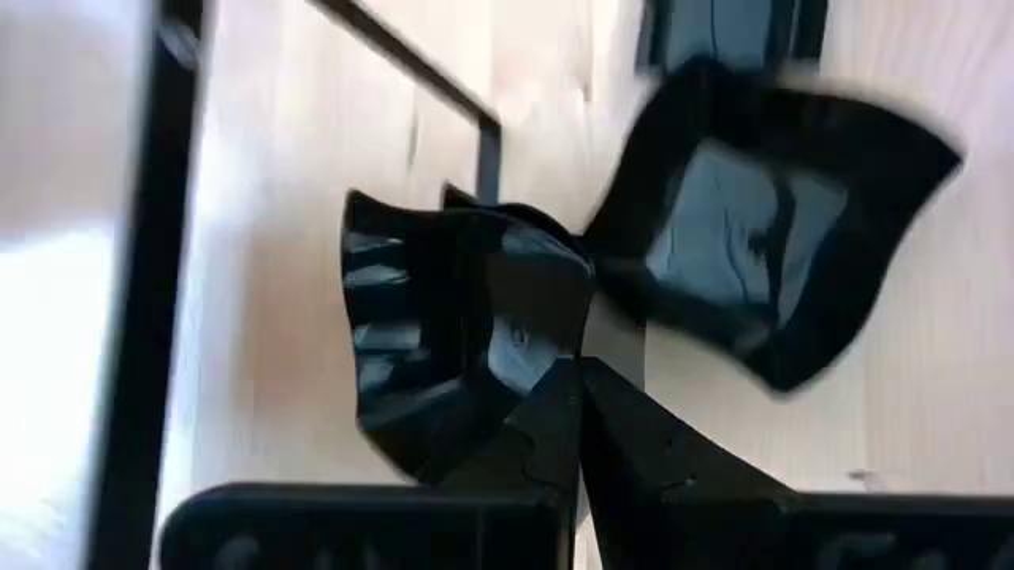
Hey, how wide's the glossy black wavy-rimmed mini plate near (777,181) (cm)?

9

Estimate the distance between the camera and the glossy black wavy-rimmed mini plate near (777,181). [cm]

16

